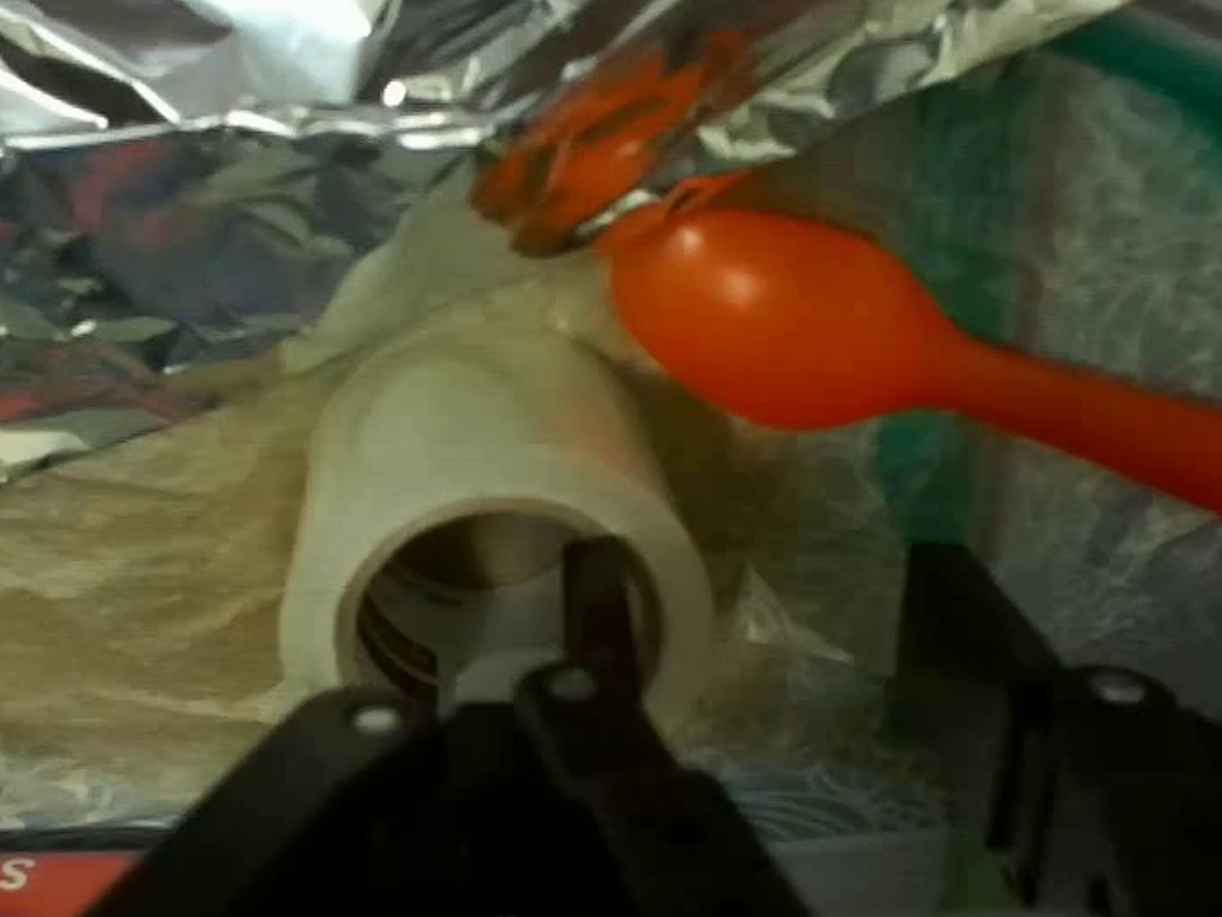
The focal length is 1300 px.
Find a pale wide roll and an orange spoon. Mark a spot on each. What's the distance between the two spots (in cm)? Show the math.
Pale wide roll: pixel (478, 448), depth ≈ 16.8 cm
Orange spoon: pixel (777, 311), depth ≈ 19.6 cm
Difference across the image ≈ 4.9 cm
Depth difference = 19.6 - 16.8 = 2.8 cm
Total distance = √(difference across the image² + depth difference²) = √(4.9² + 2.8²) = 5.6 cm
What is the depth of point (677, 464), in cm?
21.4
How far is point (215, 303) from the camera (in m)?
0.174
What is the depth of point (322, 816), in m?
0.105
